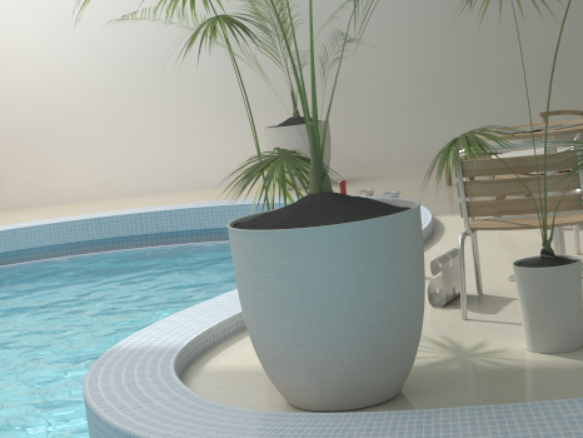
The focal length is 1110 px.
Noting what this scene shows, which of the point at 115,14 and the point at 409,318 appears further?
the point at 115,14

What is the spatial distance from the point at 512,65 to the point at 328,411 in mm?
8597

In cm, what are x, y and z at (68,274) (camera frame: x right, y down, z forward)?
(-184, 46, 904)

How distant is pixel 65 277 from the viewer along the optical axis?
351 inches

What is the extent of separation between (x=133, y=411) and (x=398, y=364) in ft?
2.94

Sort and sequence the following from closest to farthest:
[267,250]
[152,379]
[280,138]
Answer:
[267,250]
[152,379]
[280,138]

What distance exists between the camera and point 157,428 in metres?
3.47

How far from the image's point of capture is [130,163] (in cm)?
1243

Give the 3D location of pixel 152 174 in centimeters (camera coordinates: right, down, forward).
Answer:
(-157, -50, 1241)

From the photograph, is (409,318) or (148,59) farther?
(148,59)

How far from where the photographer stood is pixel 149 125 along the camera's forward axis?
1234cm

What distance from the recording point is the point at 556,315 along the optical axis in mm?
4105

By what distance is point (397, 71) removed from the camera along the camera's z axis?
1190cm

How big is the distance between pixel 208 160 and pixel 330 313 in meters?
8.89

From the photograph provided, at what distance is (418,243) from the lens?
369 centimetres

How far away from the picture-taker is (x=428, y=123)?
1193cm

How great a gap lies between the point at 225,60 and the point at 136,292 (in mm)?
4836

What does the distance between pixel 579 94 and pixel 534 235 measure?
536cm

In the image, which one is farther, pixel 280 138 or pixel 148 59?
pixel 148 59

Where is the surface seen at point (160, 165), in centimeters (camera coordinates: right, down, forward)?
(-147, -60, 1238)

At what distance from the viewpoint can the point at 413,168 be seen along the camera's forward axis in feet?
39.0

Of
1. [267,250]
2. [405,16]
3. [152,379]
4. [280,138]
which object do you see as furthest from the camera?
[405,16]

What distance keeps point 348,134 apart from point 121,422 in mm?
8708
